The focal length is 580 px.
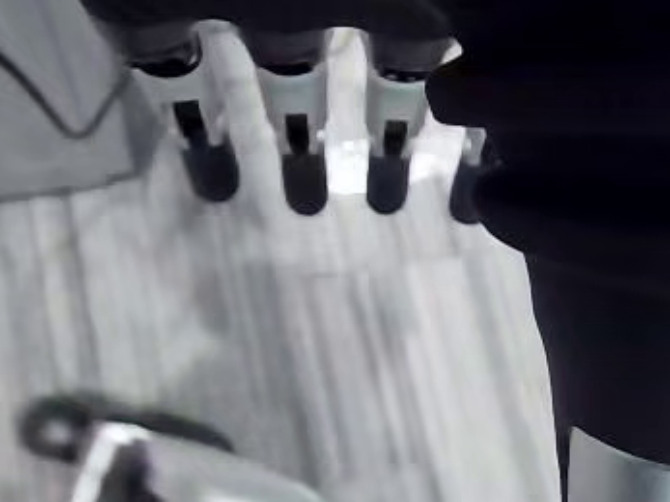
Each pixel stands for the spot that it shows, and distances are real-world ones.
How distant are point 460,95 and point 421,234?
26.39 inches

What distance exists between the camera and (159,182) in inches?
26.67

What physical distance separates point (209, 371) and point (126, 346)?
0.291 feet

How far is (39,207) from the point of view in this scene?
643 mm

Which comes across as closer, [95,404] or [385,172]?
[385,172]

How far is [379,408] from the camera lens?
25.60 inches

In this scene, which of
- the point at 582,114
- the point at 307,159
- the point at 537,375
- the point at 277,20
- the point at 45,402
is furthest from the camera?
the point at 537,375

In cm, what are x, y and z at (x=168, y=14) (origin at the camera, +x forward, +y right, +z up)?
(10.9, -2.8, 4.0)

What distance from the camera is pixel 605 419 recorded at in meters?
0.066

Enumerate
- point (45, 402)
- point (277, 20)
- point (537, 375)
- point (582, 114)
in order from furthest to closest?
point (537, 375)
point (45, 402)
point (277, 20)
point (582, 114)

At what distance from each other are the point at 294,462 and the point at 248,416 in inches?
2.79

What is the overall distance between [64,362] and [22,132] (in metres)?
0.223

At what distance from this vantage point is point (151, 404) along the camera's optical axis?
60.2cm

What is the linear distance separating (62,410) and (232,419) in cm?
16.8

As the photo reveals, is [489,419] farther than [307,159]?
Yes

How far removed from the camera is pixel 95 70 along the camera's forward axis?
1.653ft

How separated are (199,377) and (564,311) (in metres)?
0.593

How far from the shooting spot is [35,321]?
0.606 meters

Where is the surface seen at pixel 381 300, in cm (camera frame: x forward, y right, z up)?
(69.2, 5.6, -6.0)

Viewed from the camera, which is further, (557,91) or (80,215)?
(80,215)

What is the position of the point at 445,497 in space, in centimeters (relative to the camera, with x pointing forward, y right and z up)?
(63.4, 12.6, -28.0)

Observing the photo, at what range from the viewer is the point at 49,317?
0.610m

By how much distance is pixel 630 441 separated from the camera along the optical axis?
0.064 meters
